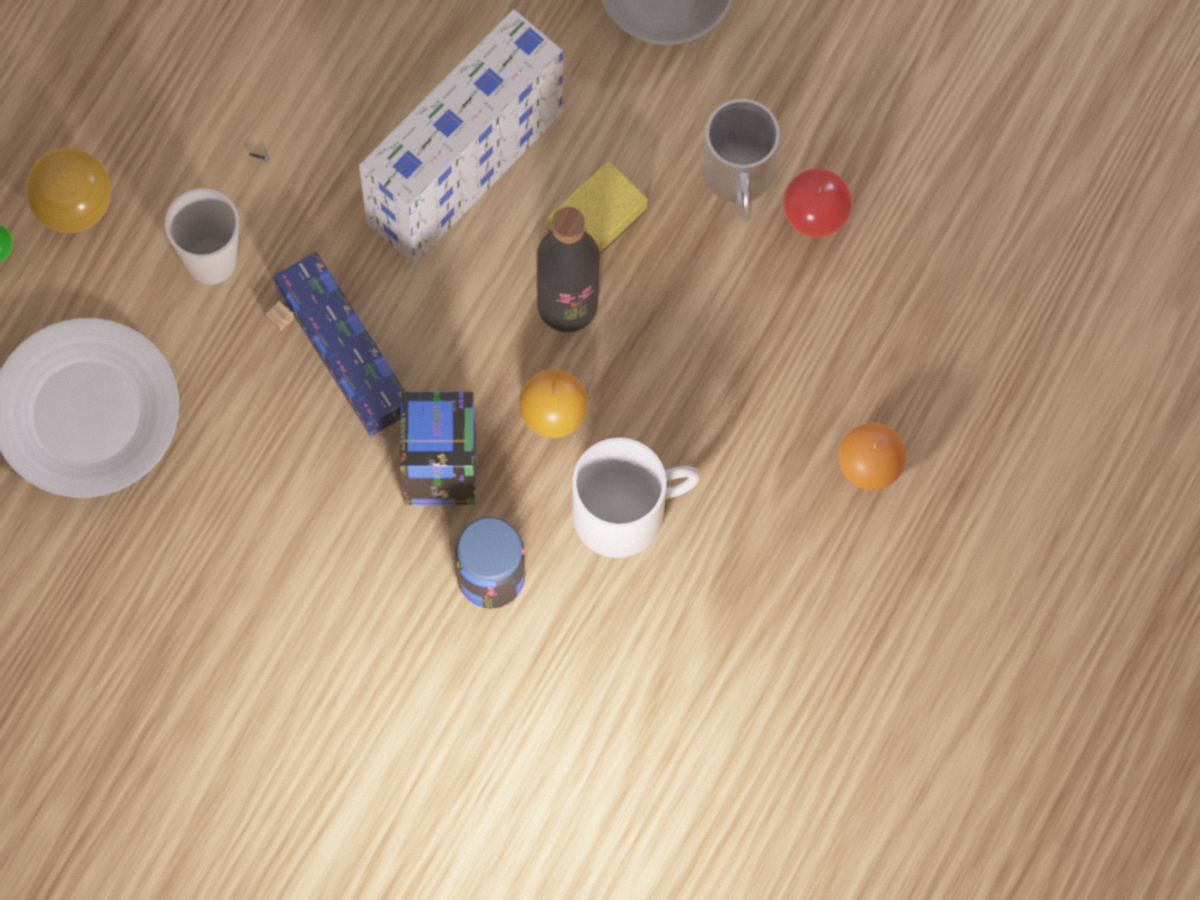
Say how far pixel x=1014, y=154 is from pixel x=618, y=274. Measure in m.

It's about 0.41 m.

distance camera the cup @ x=204, y=234
Measure in m.

About 4.04 m from the camera.

How far is the box @ x=341, y=342 from where the picture was taken, in m?

Its depth is about 3.98 m.

Give me the depth of pixel x=569, y=376. Measure in m.

Roughly 3.96 m.

How far is the mug @ x=740, y=152 away from the box @ x=341, y=342, in m?

It comes to 0.44 m.

